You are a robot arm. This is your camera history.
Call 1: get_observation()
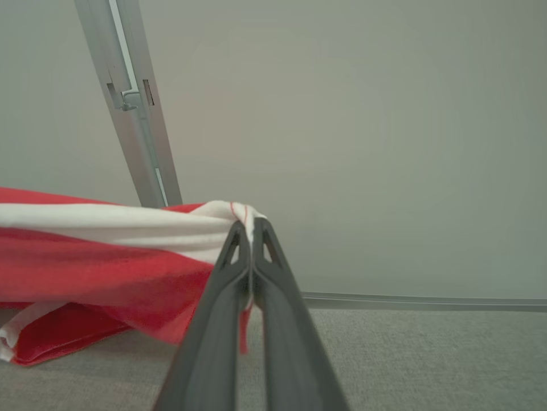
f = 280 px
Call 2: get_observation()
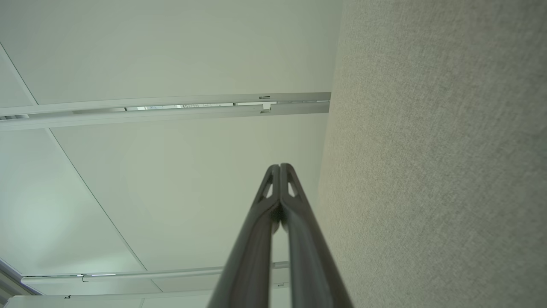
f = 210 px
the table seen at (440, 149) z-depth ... 146 mm
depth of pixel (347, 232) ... 314 mm
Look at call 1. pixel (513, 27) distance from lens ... 333 mm
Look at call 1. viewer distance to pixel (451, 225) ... 480 mm
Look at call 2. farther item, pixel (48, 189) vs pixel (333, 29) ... pixel (48, 189)
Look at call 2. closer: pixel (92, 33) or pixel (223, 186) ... pixel (92, 33)
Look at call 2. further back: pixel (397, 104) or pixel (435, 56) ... pixel (397, 104)
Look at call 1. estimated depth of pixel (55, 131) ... 395 mm
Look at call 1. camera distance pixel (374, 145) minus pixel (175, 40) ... 73 mm
